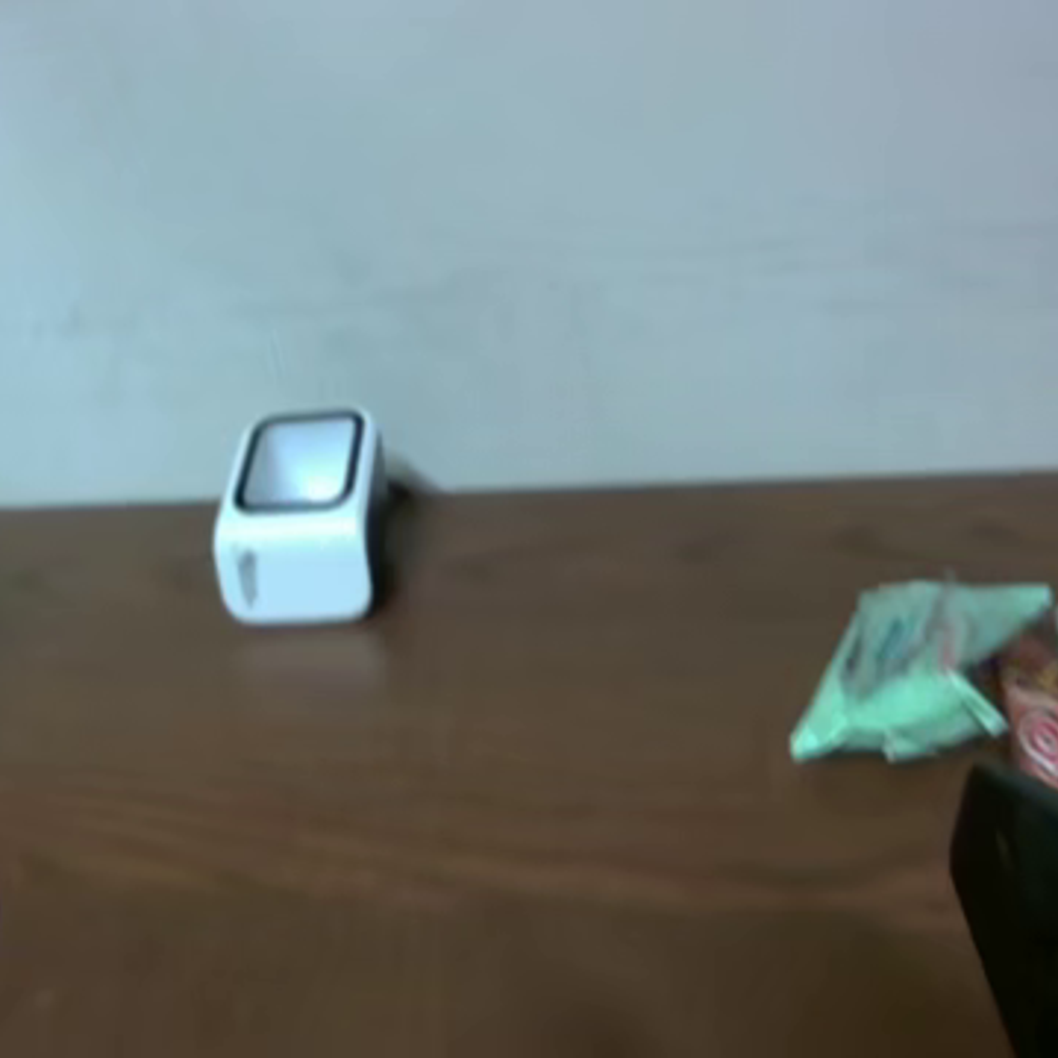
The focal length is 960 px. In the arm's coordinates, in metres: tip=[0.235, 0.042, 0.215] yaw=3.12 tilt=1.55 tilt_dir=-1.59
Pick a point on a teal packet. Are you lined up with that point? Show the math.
Teal packet: pixel (903, 706)
Spot straight below the gripper: below the picture
Error right in the picture ≈ 0.160 m
Error up in the picture ≈ 0.244 m
Picture right, in the arm's axes = (cos(yaw), sin(yaw)) = (cos(3.12), sin(3.12)) = (-1.000, 0.022)
Picture up, in the arm's axes = (-sin(yaw), cos(yaw)) = (-0.022, -1.000)
Move = error right × picture right + error up × picture up = 0.160 × (-1.000, 0.022) + 0.244 × (-0.022, -1.000) = (-0.165, -0.240) m
Goal = tip + move = (0.235, 0.042) + (-0.165, -0.240) = (0.070, -0.198) m
Distance to move = √((-0.165)² + (-0.240)²) = 0.291 m
Lined up (within 0.02 m)? 0.291 ≥ 0.02, so no
